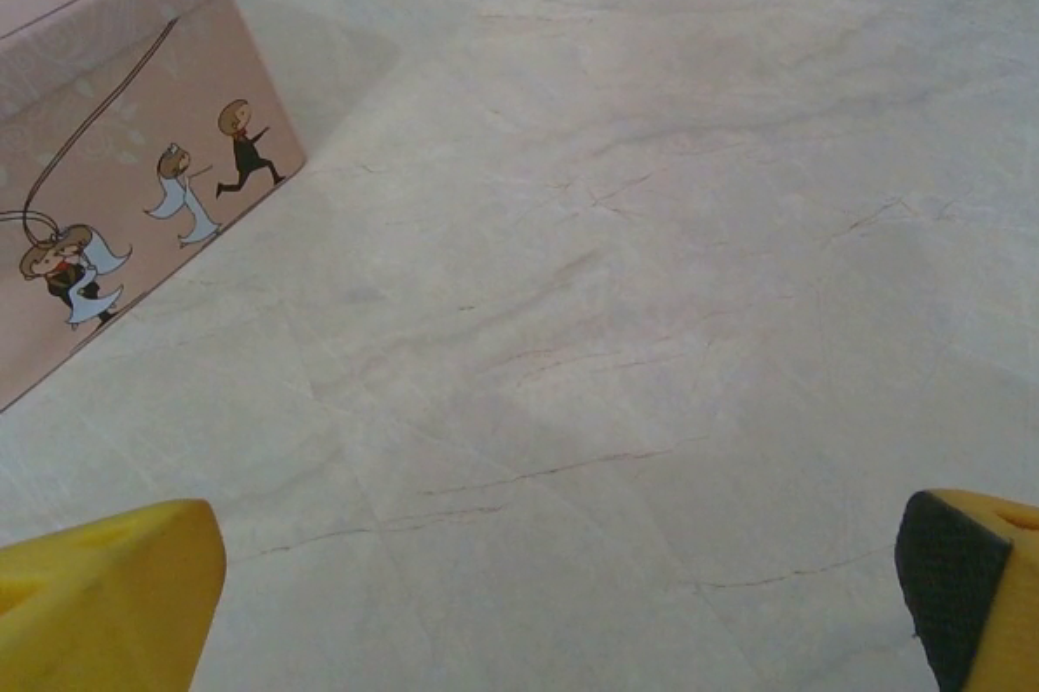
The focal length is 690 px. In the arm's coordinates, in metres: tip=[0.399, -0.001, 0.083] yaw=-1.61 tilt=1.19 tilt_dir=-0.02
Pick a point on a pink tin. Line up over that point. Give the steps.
Pink tin: pixel (105, 117)
Going straight down, the gripper lands at: (581, 663)
Gap right in the image ≈ -0.126 m
Gap up in the image ≈ 0.124 m
Image right, in the arm's axes = (cos(yaw), sin(yaw)) = (cos(-1.61), sin(-1.61)) = (-0.039, -0.999)
Image up, in the arm's axes = (-sin(yaw), cos(yaw)) = (0.999, -0.039)
Move = gap right · image right + gap up · image up = -0.126 · (-0.039, -0.999) + 0.124 · (0.999, -0.039) = (0.129, 0.121) m
Target = tip + move = (0.399, -0.001) + (0.129, 0.121) = (0.528, 0.120) m
Length of the move = √(0.129² + 0.121²) = 0.177 m
Lined up to begin with (within 0.02 m)? 0.177 ≥ 0.02, so no
